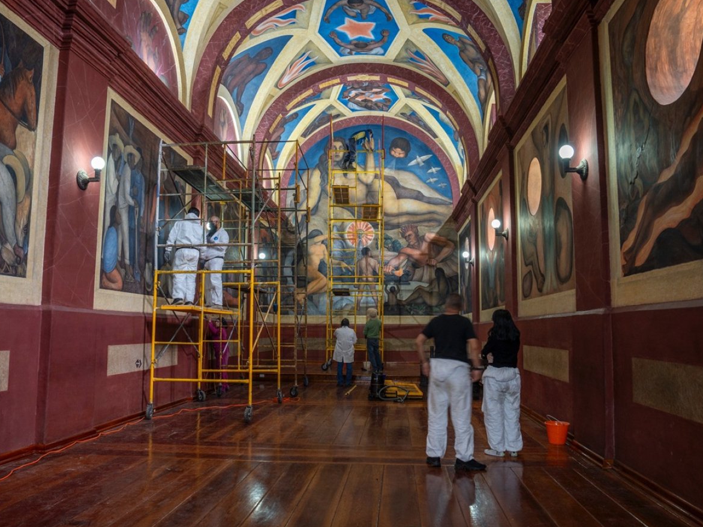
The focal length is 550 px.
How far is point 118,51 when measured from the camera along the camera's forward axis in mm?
7449

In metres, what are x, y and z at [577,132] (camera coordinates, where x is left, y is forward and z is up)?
(-2.75, 6.64, 1.60)

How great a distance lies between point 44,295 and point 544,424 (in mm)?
6603

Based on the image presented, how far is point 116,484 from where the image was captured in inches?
187

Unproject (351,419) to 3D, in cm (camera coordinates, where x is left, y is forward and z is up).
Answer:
(0, 814, -233)

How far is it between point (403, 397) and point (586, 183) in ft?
17.4

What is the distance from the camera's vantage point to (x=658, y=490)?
4486 millimetres

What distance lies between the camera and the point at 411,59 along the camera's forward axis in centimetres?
1537

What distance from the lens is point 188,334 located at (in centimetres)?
1026

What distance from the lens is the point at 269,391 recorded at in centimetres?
1176

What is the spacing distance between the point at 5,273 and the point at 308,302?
1470cm

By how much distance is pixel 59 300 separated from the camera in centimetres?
627

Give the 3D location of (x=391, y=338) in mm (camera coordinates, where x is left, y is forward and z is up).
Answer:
(-1413, 19367, -2652)

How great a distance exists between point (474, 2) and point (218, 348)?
8.74m

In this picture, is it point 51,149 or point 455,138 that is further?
point 455,138

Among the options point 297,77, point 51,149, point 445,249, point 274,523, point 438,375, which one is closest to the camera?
point 274,523

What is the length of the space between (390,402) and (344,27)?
31.6 feet

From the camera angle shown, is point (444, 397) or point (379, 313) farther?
point (379, 313)

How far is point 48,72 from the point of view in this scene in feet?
20.7

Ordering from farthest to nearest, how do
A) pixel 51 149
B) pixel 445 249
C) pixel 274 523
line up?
pixel 445 249
pixel 51 149
pixel 274 523

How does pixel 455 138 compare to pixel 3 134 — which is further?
pixel 455 138

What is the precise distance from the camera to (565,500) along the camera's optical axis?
437cm

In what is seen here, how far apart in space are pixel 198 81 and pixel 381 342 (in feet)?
25.9
